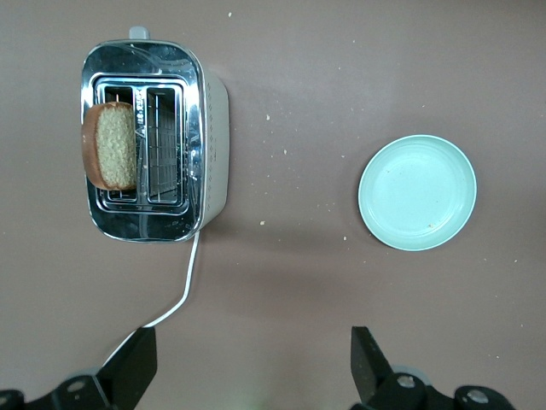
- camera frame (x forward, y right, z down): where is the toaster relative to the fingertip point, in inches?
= (8.9, -4.2, -7.6)
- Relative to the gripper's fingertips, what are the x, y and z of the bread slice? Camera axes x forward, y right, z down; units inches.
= (8.5, -7.2, -5.4)
